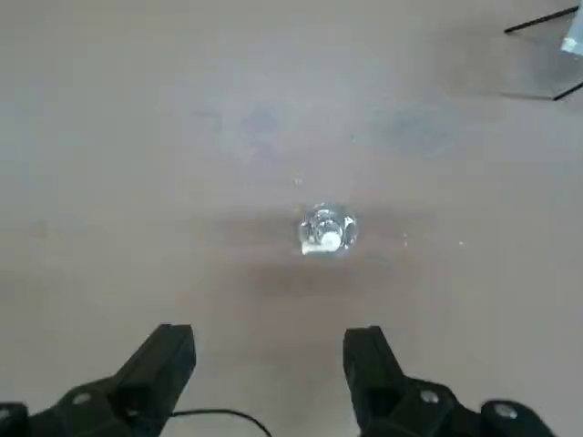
Q: How much further away from here is pixel column 47, row 387 than pixel column 305, row 16?
a. 3.6 inches b. 2.0 inches
A: a
Q: Camera-to-pixel column 10, row 319 range?
a. 20.9 inches b. 42.0 inches
A: a
Q: How far apart, point to point, are pixel column 10, row 319 and pixel column 92, row 325?
a. 1.6 inches b. 4.9 inches c. 8.6 inches d. 2.8 inches
A: b
Q: What depth would a depth sensor at the camera report for pixel column 92, row 325?
a. 41.4 inches b. 21.0 inches
A: b
Q: Pixel column 432, row 83 is how far from the camera?
a. 10.8 inches b. 18.6 inches c. 32.1 inches d. 6.3 inches
A: b
Q: Estimate the real-world distance between pixel column 432, row 83 and pixel column 305, row 16.
a. 16.2 inches b. 7.5 inches
A: b
Q: Compute the depth of pixel column 479, row 331 in camera coordinates.
a. 9.9 inches b. 21.0 inches
A: b
Q: What's the distance to pixel column 401, row 137 from the camera position?
a. 9.3 inches b. 19.1 inches
A: b
